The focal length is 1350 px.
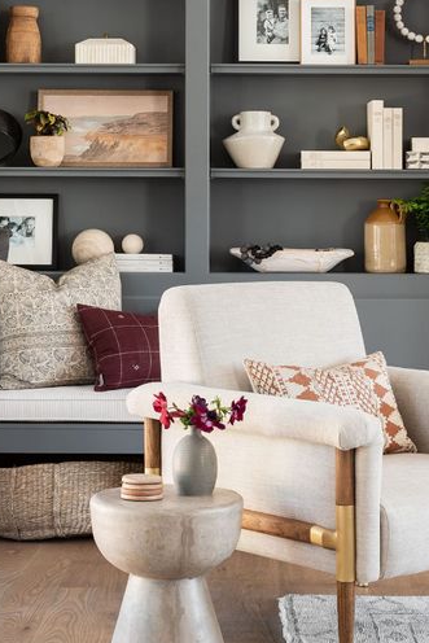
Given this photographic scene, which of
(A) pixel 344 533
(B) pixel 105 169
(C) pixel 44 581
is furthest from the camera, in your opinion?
(B) pixel 105 169

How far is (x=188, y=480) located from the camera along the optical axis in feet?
10.4

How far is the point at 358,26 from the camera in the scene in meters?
4.93

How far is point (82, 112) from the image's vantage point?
5.08m

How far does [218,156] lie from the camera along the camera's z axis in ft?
16.8

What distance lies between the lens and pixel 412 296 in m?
4.84

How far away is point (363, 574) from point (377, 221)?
6.64 ft

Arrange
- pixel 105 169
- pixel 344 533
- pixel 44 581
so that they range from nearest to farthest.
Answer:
pixel 344 533
pixel 44 581
pixel 105 169

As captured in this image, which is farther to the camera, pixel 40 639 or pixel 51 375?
pixel 51 375

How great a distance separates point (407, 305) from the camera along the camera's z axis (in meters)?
4.81

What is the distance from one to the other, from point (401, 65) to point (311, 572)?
74.6 inches

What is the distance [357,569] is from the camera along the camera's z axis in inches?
126

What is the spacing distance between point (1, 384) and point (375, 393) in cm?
141

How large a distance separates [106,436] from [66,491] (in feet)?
0.77

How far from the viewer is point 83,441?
14.7 feet

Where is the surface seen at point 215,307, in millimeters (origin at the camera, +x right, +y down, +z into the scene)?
(4, -39, 3758)

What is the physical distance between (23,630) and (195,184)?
185cm

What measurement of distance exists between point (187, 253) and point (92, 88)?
78 centimetres

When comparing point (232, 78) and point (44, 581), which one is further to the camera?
point (232, 78)

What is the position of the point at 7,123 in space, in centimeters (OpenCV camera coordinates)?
(-78, -74, 505)

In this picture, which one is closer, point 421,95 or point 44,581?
point 44,581

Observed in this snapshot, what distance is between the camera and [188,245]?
4.89m

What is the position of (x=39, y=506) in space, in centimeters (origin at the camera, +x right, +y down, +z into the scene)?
(-58, 61, 456)
